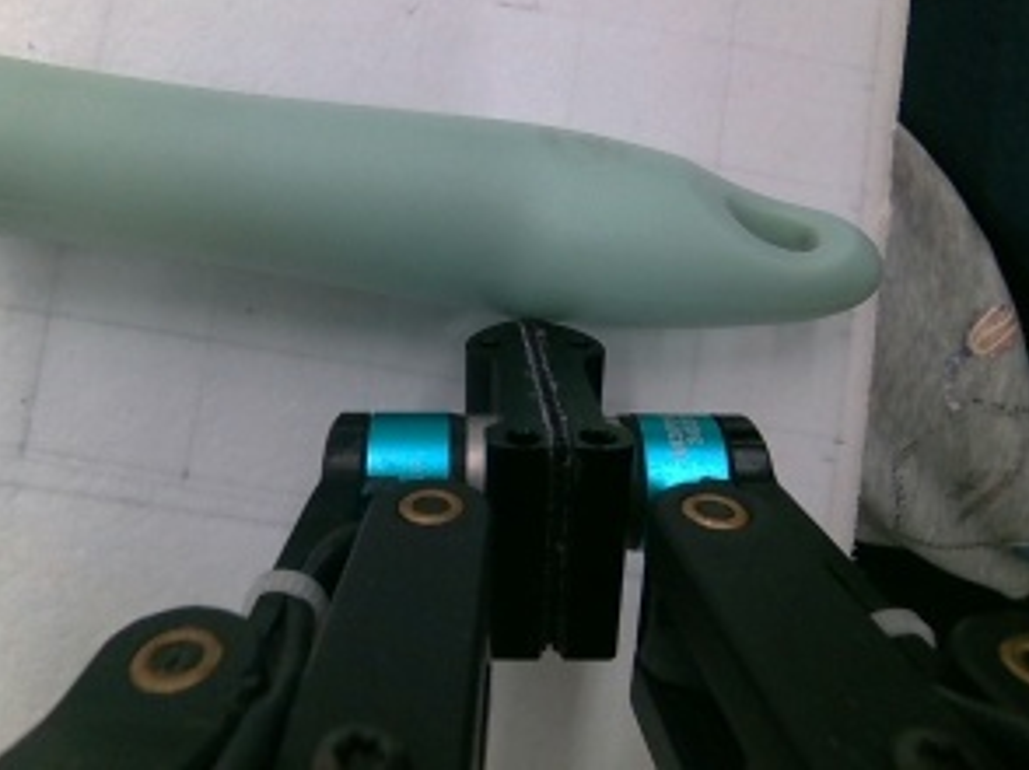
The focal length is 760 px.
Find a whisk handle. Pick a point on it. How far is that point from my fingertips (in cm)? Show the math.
Where the fingertips would meet: at (520, 400), depth ≈ 11.4 cm
Whisk handle: at (309, 194), depth ≈ 9.8 cm
Forward = object depth - fingertip depth = 9.8 - 11.4 = -1.6 cm
Right of the fingertips ≈ -2.8 cm
Down from the fingertips ≈ -2.7 cm
Straight-line distance = √(forward² + right² + down²) = √((-1.6)² + (-2.8)² + (-2.7)²) = 4.2 cm
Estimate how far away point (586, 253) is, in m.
0.090
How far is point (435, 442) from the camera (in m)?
0.077
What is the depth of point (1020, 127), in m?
0.204
